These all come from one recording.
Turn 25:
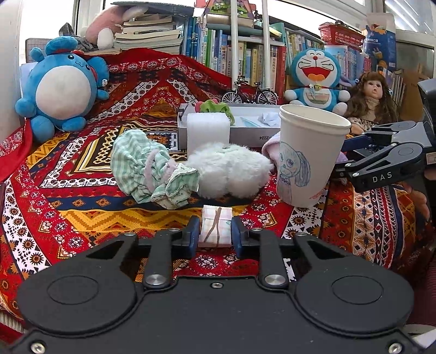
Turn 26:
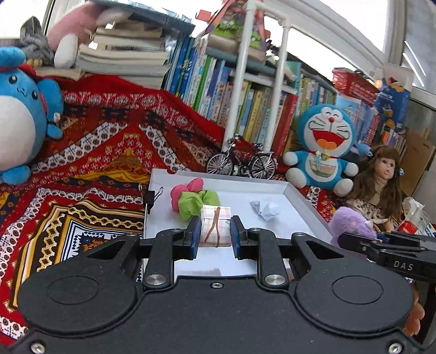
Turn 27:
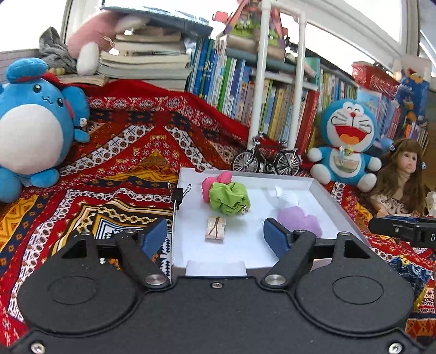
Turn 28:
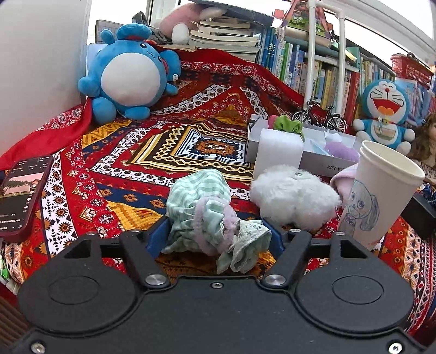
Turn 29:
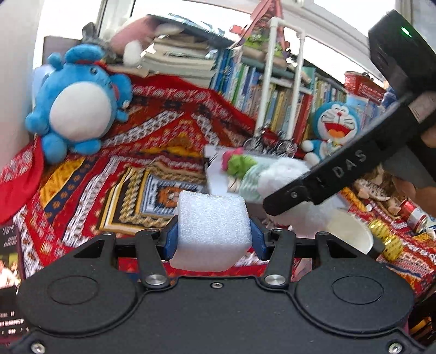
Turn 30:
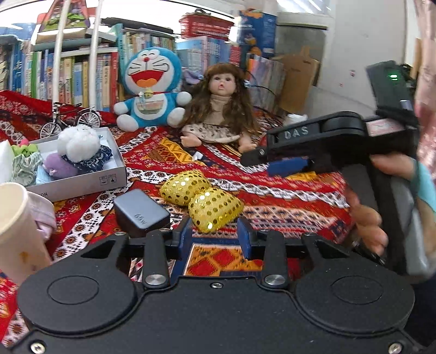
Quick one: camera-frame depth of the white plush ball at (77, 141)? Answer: Looks like 0.264 meters.
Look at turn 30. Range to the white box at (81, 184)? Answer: Close to 0.248 meters.
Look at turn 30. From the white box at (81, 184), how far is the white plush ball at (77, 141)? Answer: I'd say 0.071 meters.
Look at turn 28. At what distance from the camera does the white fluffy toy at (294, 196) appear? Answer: About 0.182 meters.
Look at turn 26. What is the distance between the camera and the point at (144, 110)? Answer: About 0.366 meters from the camera.
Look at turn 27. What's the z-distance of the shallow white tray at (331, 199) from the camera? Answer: About 0.364 meters from the camera.
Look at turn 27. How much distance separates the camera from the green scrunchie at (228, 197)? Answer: 0.296 meters, roughly.
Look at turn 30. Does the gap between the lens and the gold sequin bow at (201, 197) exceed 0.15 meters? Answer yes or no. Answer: Yes
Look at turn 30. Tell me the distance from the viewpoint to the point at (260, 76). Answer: The camera is 0.787 meters from the point at (260, 76).
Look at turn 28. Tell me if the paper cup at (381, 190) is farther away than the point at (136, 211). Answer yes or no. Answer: No
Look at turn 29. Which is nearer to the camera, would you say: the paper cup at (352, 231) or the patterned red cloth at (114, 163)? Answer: The paper cup is in front.
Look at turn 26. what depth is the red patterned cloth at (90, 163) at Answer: Approximately 0.358 meters.
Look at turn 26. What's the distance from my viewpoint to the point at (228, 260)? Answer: 0.252 meters or so.
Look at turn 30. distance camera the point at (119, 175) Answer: It's 0.282 meters away.
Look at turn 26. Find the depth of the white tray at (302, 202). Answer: Its depth is about 0.391 meters.
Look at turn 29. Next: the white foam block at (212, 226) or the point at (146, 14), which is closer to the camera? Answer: The white foam block at (212, 226), I think.
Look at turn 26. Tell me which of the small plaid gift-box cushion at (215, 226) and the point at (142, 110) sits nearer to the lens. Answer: The small plaid gift-box cushion at (215, 226) is nearer.
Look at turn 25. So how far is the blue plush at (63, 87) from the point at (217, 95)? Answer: 0.450 meters or so.
